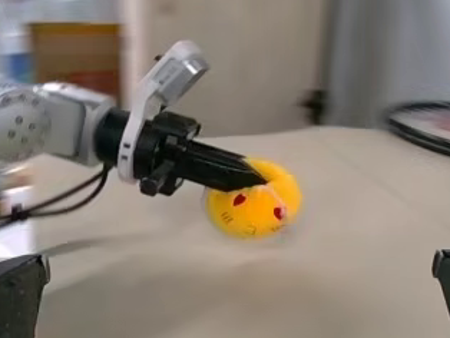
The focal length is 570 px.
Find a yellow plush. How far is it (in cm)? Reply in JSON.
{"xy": [248, 214], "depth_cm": 46.6}
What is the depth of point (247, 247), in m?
0.50
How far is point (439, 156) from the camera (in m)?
0.80
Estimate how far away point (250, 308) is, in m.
0.42
